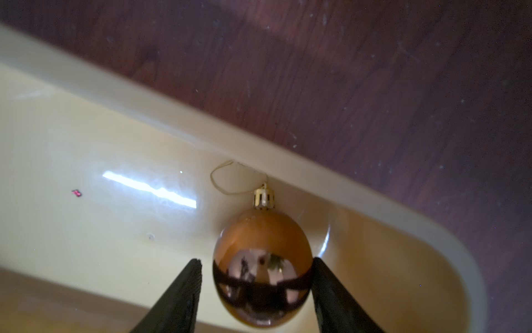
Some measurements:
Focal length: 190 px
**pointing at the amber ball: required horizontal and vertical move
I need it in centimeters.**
right: 0.2 cm; up: 2.2 cm

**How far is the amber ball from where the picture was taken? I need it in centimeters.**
~7.7 cm

